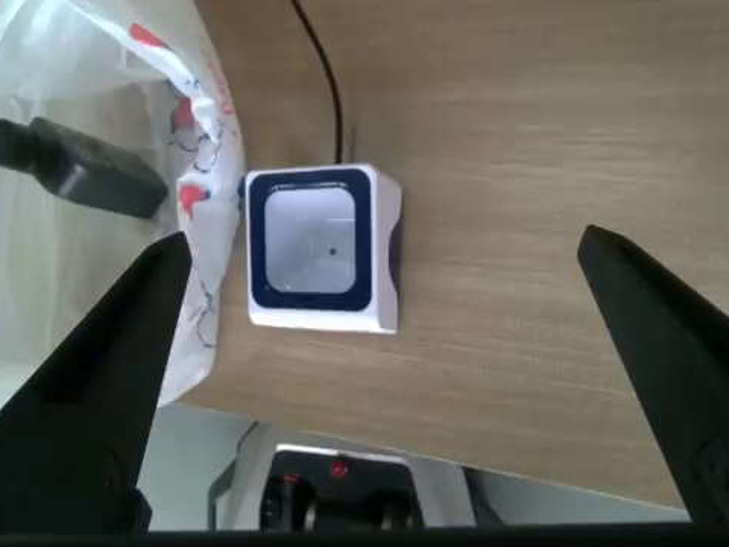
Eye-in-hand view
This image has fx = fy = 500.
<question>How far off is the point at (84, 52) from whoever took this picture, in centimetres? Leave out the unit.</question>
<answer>38.2</answer>
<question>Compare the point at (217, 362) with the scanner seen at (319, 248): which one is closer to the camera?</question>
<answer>scanner seen at (319, 248)</answer>
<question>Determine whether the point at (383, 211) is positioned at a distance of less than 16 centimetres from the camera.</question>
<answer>Nope</answer>
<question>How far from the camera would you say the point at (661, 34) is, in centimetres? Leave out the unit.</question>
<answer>33.2</answer>
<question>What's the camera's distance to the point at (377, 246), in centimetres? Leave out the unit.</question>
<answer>31.9</answer>
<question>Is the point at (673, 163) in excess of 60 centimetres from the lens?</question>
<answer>Nope</answer>
